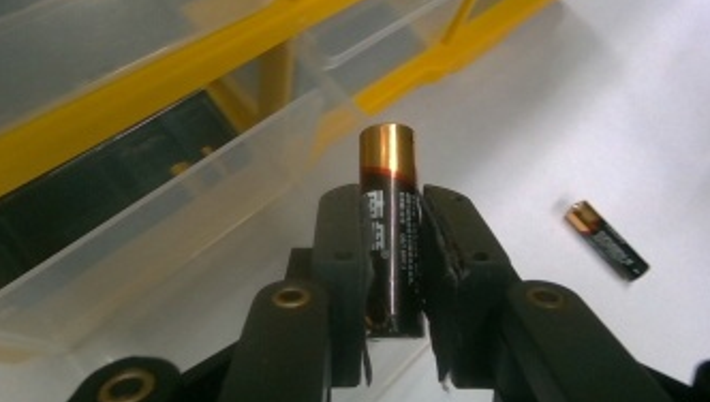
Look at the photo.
<question>Estimate how far from the lens the point at (454, 270) is.</question>
<answer>I'd say 2.8 inches.</answer>
<question>Which object has the greater depth, the point at (95, 155) or the point at (35, 283)?</question>
<answer>The point at (95, 155) is further.</answer>
<question>Am I right that the point at (405, 159) is closer to the camera than the point at (82, 264), or not?</question>
<answer>Yes</answer>
<question>Along the viewing direction, how far away is the point at (587, 11)?</question>
<answer>It's 13.4 inches away.</answer>
<question>How far is the point at (405, 159) from the point at (95, 155)?</question>
<answer>Around 6.8 inches, point to point.</answer>
<question>What's the distance to the point at (689, 86) from the camera position?</question>
<answer>Estimated at 13.2 inches.</answer>
